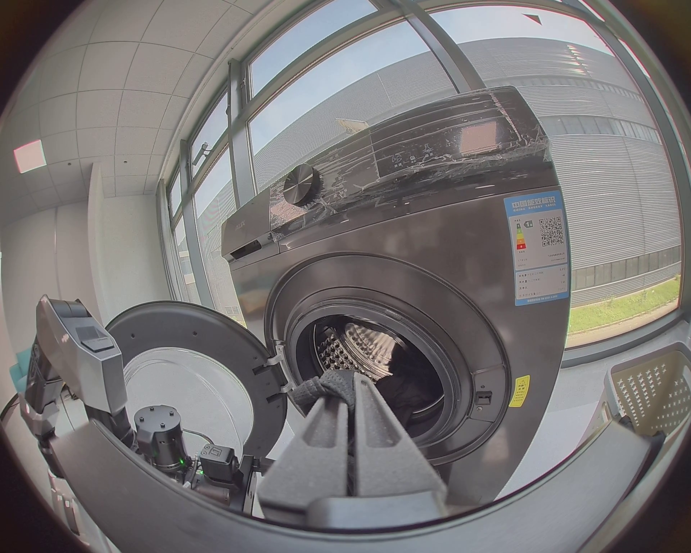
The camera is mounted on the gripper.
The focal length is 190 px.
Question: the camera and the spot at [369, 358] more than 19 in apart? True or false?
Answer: true

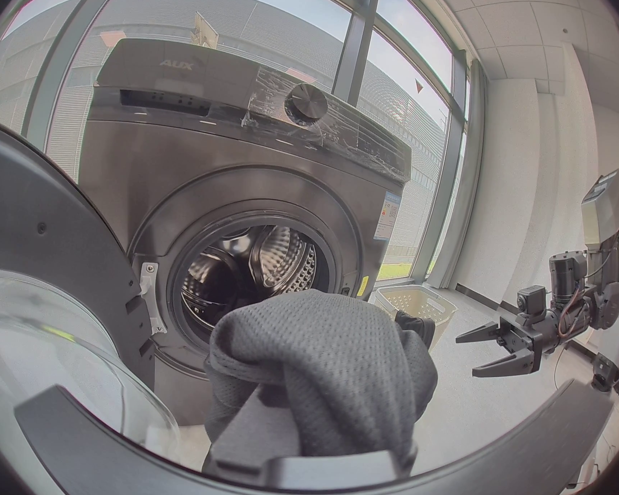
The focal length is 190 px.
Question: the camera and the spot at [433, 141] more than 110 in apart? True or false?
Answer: false

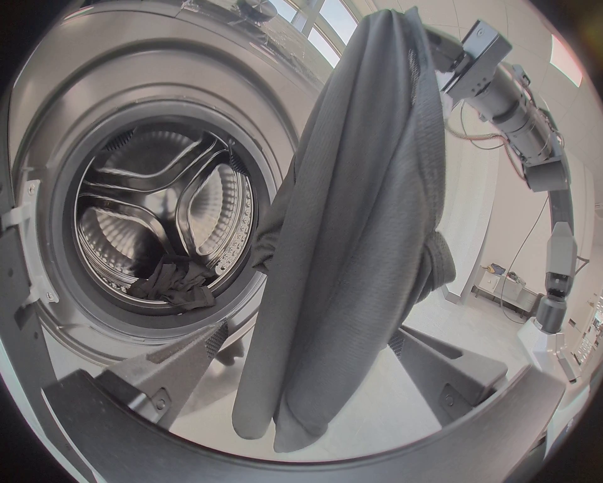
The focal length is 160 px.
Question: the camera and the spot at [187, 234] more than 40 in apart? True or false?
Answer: false

